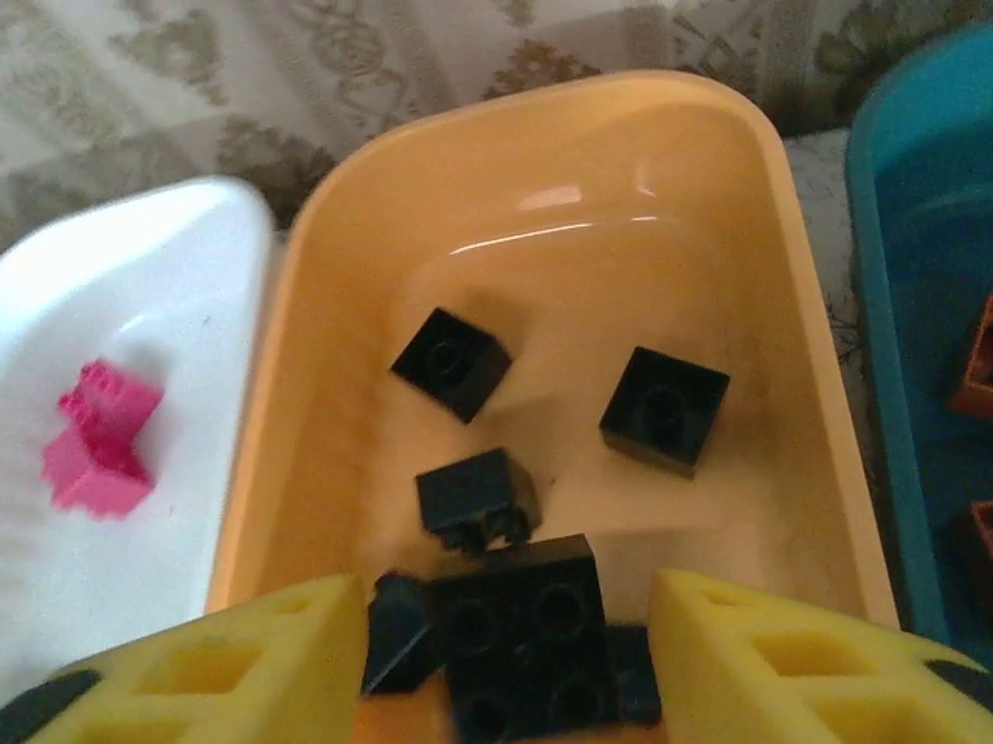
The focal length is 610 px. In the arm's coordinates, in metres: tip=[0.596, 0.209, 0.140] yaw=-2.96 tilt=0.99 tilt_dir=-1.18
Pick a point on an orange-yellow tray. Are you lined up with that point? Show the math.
Orange-yellow tray: at (595, 217)
Spot straight below the gripper: (599, 647)
Offset right in the image ≈ 0.011 m
Offset up in the image ≈ 0.161 m
Image right, in the arm's axes = (cos(yaw), sin(yaw)) = (cos(-2.96), sin(-2.96)) = (-0.984, -0.181)
Image up, in the arm's axes = (-sin(yaw), cos(yaw)) = (0.181, -0.984)
Move = offset right × image right + offset up × image up = 0.011 × (-0.984, -0.181) + 0.161 × (0.181, -0.984) = (0.018, -0.160) m
Target = tip + move = (0.596, 0.209) + (0.018, -0.160) = (0.614, 0.049) m
Length of the move = √(0.018² + (-0.160)²) = 0.161 m
Lined up (within 0.02 m)? 0.161 ≥ 0.02, so no
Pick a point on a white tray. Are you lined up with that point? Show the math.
White tray: at (146, 282)
Spot straight below the gripper: (599, 647)
Offset right in the image ≈ -0.206 m
Offset up in the image ≈ 0.171 m
Image right, in the arm's axes = (cos(yaw), sin(yaw)) = (cos(-2.96), sin(-2.96)) = (-0.984, -0.181)
Image up, in the arm's axes = (-sin(yaw), cos(yaw)) = (0.181, -0.984)
Move = offset right × image right + offset up × image up = -0.206 × (-0.984, -0.181) + 0.171 × (0.181, -0.984) = (0.234, -0.131) m
Target = tip + move = (0.596, 0.209) + (0.234, -0.131) = (0.830, 0.078) m
Length of the move = √(0.234² + (-0.131)²) = 0.268 m
Lined up (within 0.02 m)? 0.268 ≥ 0.02, so no
